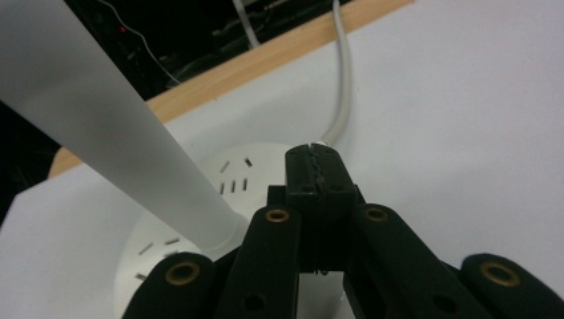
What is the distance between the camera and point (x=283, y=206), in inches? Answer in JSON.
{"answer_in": 3.0}
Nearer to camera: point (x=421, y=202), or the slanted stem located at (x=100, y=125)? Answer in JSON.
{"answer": "slanted stem located at (x=100, y=125)"}
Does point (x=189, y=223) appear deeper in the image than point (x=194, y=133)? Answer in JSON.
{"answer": false}
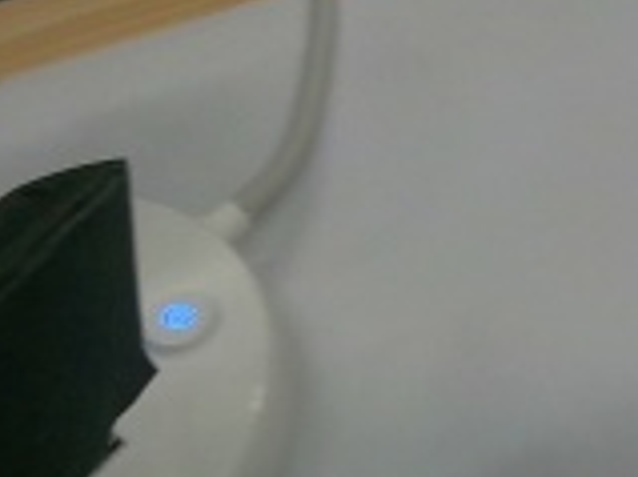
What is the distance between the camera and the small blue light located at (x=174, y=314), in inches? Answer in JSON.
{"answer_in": 7.6}
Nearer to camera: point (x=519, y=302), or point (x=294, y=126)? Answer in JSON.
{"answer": "point (x=519, y=302)"}
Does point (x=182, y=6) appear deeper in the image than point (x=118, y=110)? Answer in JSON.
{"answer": true}
